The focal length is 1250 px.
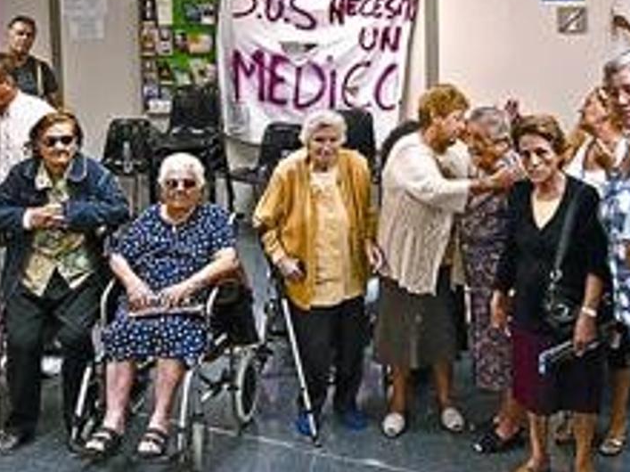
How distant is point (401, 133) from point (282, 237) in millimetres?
653

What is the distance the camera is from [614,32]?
7.65m

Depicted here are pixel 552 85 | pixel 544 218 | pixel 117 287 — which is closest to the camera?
pixel 544 218

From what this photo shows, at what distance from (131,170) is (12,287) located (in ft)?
11.6

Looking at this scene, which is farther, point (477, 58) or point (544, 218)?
point (477, 58)

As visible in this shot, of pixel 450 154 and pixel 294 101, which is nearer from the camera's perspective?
pixel 450 154

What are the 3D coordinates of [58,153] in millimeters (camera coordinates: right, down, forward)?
(-917, -294, 4448)

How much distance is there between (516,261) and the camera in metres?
3.84

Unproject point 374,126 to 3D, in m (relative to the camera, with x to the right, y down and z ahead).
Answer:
(0.37, -0.69, 7.83)

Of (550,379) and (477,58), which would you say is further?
(477,58)

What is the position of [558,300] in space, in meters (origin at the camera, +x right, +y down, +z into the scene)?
(0.71, 0.19, 3.67)

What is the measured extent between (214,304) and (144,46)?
4322 millimetres

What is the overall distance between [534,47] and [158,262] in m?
4.17

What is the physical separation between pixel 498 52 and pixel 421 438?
396 centimetres

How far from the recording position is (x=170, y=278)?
428 cm

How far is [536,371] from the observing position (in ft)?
12.4

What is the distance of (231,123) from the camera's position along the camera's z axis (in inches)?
324

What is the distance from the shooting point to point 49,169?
177 inches

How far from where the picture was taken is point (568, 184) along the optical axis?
3.71 meters

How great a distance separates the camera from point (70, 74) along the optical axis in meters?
8.41

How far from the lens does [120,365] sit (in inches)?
164

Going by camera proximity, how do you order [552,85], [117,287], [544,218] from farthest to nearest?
[552,85]
[117,287]
[544,218]

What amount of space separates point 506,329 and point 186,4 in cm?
476
